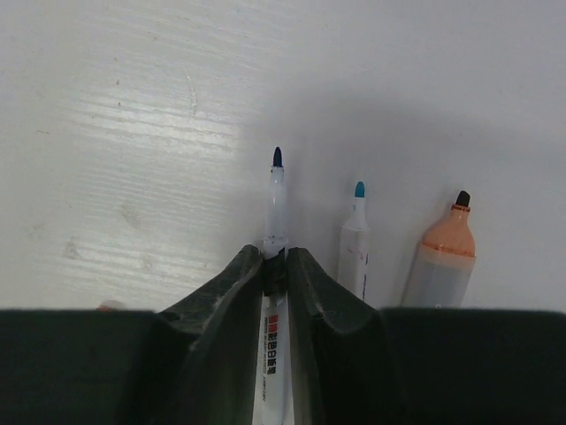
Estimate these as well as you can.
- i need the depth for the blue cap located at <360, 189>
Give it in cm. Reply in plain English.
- The depth at the blue cap located at <360, 189> is 15 centimeters.
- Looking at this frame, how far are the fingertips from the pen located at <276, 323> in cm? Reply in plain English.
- Distance from the claw tips to the pen located at <276, 323> is estimated at 3 centimeters.
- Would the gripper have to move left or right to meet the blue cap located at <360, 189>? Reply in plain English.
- Relative to the gripper, the blue cap located at <360, 189> is on the right.
